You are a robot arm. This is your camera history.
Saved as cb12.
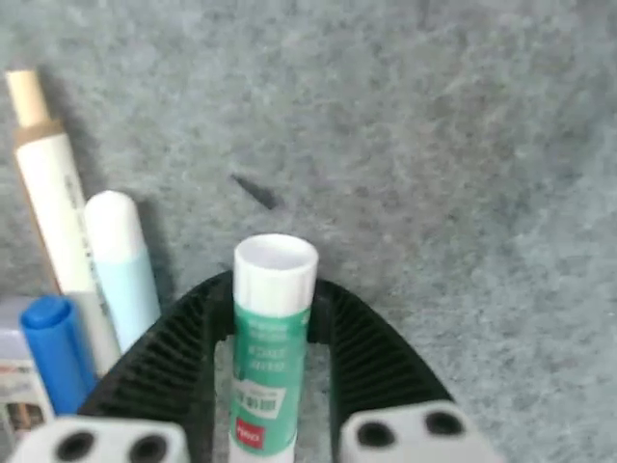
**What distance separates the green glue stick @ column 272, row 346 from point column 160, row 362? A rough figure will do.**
25 mm

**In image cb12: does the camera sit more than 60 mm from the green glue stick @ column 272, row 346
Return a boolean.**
True

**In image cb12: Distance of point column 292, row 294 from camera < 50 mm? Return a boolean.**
False

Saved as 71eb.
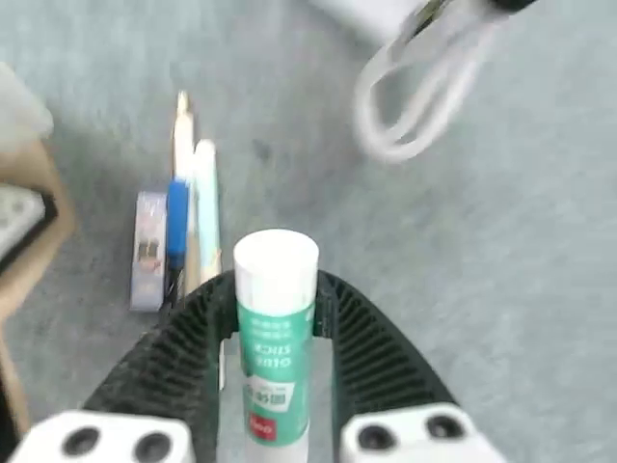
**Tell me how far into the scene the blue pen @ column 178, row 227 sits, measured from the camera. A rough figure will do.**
248 mm

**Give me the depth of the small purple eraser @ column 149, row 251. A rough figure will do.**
246 mm

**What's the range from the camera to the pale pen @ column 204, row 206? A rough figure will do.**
260 mm

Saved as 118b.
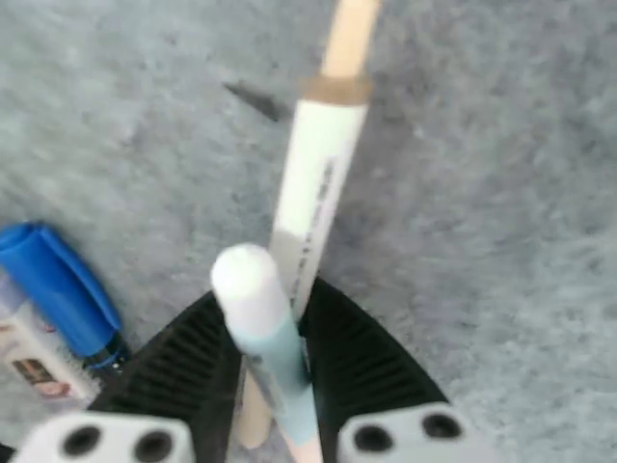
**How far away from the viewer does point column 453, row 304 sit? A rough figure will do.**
112 mm

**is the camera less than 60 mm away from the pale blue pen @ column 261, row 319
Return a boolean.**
False

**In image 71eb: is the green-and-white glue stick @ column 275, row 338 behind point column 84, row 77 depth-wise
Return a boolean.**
False

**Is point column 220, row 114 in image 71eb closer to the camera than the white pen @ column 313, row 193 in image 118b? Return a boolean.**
False

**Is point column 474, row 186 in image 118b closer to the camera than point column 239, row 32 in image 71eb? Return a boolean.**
True

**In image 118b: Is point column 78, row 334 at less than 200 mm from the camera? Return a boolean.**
True

